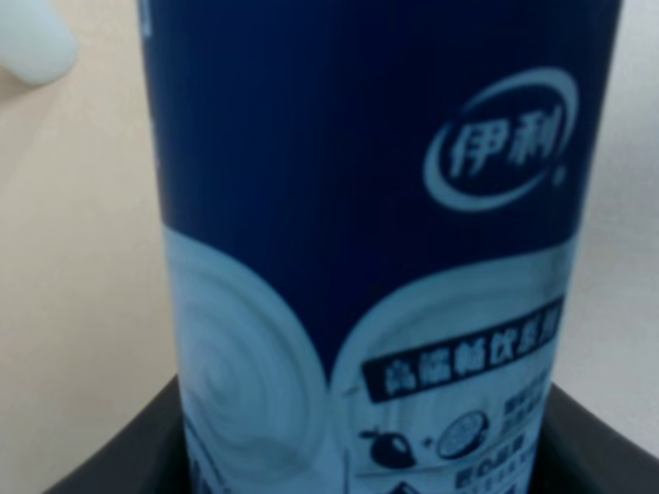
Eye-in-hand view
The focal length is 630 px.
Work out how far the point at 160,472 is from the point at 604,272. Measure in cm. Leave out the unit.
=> 32.9
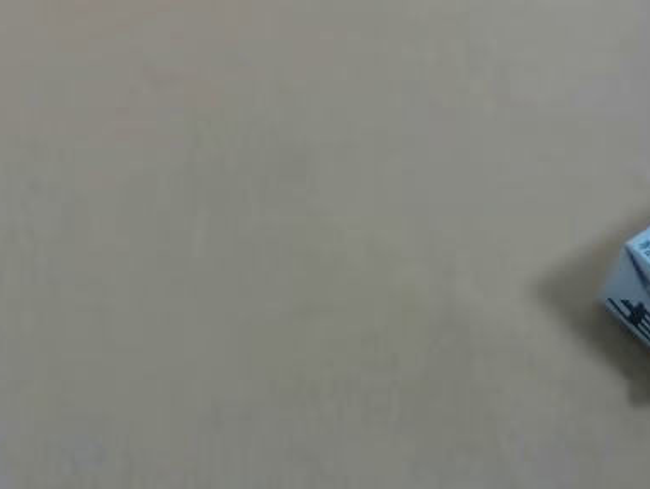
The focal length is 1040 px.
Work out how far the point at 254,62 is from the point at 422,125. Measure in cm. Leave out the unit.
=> 8.8
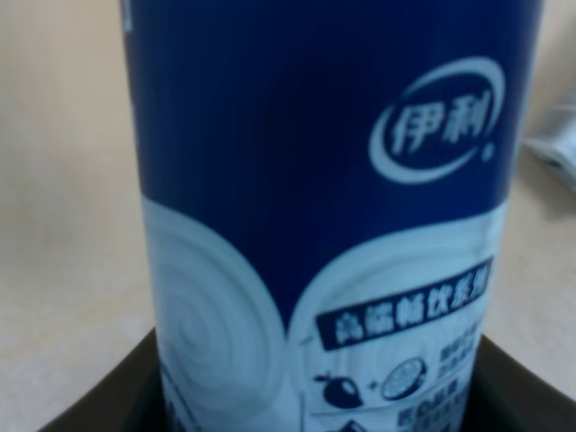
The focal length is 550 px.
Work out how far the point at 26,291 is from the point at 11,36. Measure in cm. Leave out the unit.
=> 13.9
